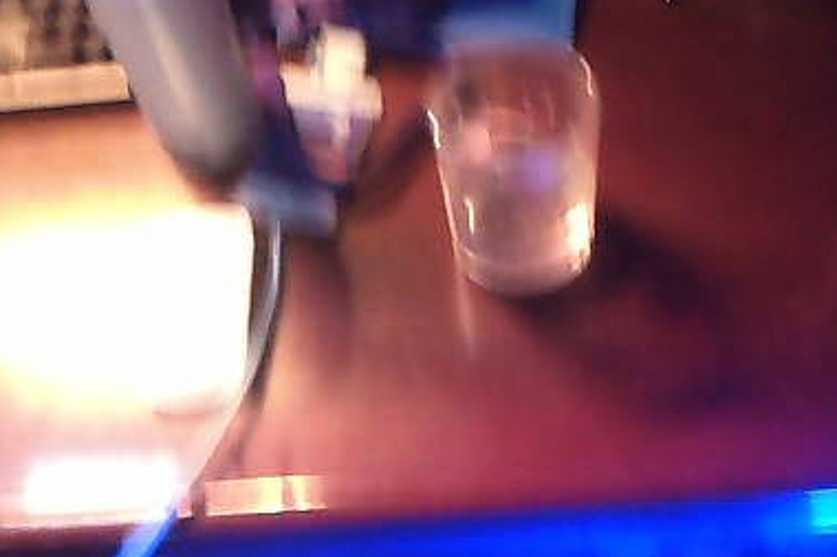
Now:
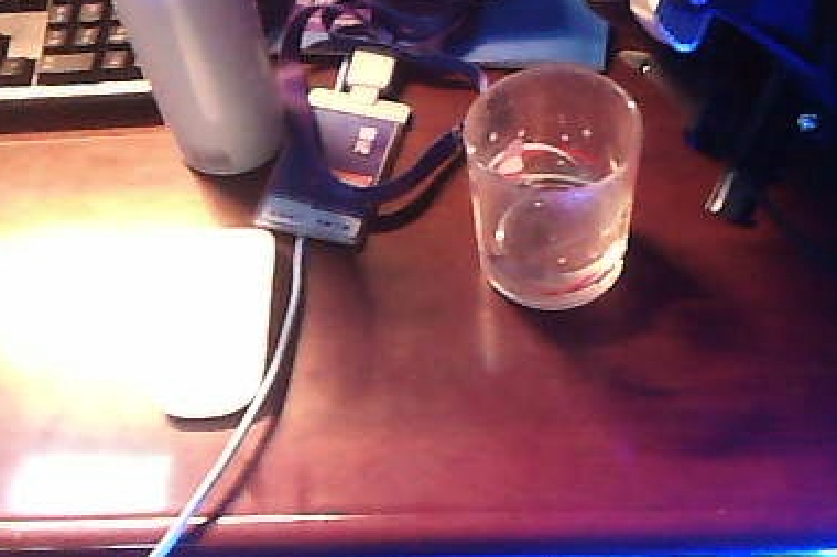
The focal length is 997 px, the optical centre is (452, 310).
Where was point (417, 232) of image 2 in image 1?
[393, 220]
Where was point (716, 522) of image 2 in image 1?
[691, 491]
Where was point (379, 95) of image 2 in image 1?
[352, 80]
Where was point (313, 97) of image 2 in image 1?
[287, 85]
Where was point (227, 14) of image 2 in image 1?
[197, 3]
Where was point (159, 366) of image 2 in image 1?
[141, 355]
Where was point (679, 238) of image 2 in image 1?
[652, 213]
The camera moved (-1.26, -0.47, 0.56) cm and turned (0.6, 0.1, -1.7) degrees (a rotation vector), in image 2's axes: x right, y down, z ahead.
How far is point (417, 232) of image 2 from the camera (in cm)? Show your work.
Match in image 1: (393, 220)
Lens distortion: small
Corrected for the turn = (393, 220) rotated by (-0.6, -0.1, 1.7) degrees = (394, 229)
Parallax in x = 394 - 417 = -23 px
Pixels from centre = 394 - 452 = -58 px
Depth = (focal length * move right - pixels from centre * move ahead) / parallax = (997 * (-1.26) - (-58) * 0.56) / (-23) = (-1256.22 - (-32.48)) / (-23) = -1223.74 / (-23) = 53.2 cm
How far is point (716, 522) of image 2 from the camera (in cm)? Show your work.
Match in image 1: (691, 491)
Lens distortion: small
Corrected for the turn = (691, 491) rotated by (-0.6, -0.1, 1.7) degrees = (684, 509)
Parallax in x = 684 - 716 = -32 px
Pixels from centre = 684 - 452 = 232 px
Depth = (focal length * move right - pixels from centre * move ahead) / parallax = (997 * (-1.26) - 232 * 0.56) / (-32) = (-1256.22 - 129.92) / (-32) = -1386.14 / (-32) = 43.3 cm
